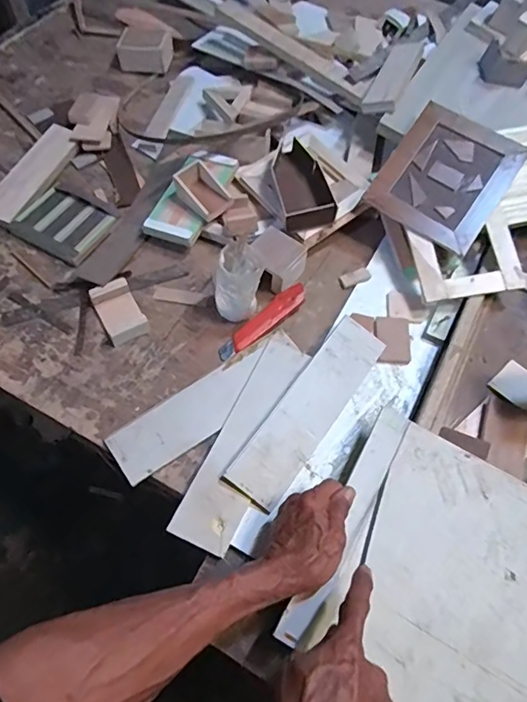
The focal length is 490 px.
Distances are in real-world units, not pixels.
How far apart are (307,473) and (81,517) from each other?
919 mm

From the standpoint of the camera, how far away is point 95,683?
317 millimetres

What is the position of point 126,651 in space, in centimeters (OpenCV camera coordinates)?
(-9.4, 20.7, 33.7)

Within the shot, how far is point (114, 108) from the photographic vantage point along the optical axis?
0.831 meters

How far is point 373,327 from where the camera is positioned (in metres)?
0.654

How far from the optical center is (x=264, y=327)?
64.7cm

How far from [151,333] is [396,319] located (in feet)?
1.081

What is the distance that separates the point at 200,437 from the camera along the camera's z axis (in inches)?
22.36

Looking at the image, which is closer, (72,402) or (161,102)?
(72,402)

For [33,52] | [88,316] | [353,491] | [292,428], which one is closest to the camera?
[353,491]

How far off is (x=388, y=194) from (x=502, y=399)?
12.37 inches

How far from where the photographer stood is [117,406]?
59.1 centimetres

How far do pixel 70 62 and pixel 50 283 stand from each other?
0.514 metres

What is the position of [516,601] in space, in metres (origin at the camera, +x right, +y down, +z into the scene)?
(0.247, 0.244, 0.476)

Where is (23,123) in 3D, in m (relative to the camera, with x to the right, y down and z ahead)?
(-0.413, -0.390, 0.839)

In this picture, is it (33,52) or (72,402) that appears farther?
(33,52)

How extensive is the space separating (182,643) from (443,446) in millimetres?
334

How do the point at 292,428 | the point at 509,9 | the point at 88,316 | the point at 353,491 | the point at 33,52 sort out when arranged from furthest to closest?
1. the point at 33,52
2. the point at 509,9
3. the point at 88,316
4. the point at 292,428
5. the point at 353,491

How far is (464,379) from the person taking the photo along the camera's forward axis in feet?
2.023

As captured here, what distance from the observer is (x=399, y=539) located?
48.9 cm

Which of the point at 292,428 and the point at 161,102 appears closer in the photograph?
the point at 292,428

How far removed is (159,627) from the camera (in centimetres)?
35.8

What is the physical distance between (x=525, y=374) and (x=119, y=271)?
21.76 inches
